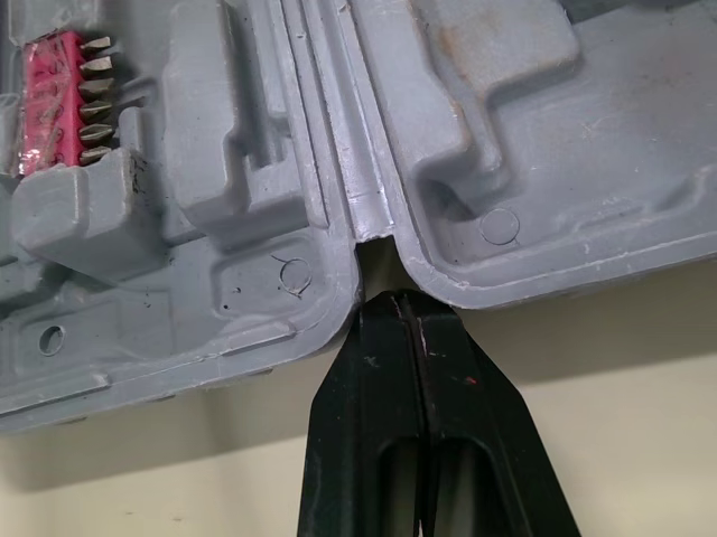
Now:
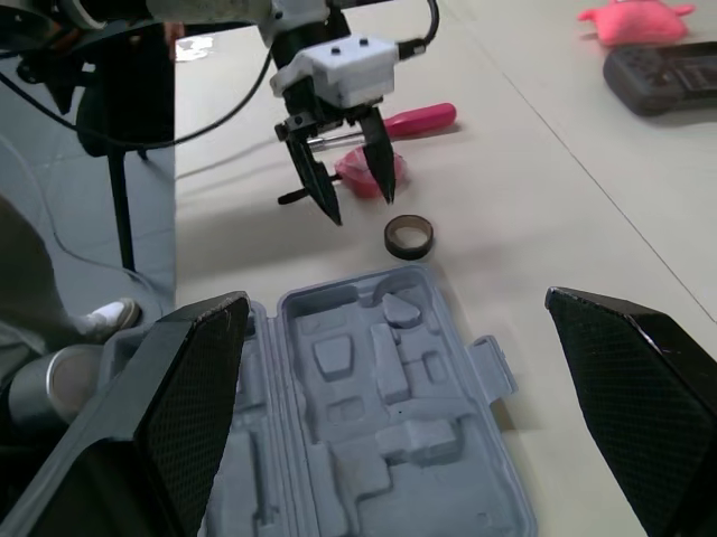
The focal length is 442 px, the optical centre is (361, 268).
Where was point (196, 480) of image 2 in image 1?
on the gripper
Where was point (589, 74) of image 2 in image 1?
out of view
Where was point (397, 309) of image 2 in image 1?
out of view
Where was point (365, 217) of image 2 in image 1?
out of view
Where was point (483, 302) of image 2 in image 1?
out of view
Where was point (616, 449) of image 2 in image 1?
on the gripper
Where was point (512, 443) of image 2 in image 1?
out of view
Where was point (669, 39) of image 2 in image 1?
out of view
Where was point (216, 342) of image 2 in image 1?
on the gripper
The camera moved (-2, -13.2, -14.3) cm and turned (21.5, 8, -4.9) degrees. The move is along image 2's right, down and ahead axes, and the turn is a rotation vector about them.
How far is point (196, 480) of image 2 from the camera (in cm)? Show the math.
Match in image 1: it moves with the camera, so can't triangulate
Depth by eye ≈ 7.0 cm
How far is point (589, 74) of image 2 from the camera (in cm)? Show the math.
Match in image 1: out of view, so can't triangulate
Depth by eye ≈ 51.8 cm
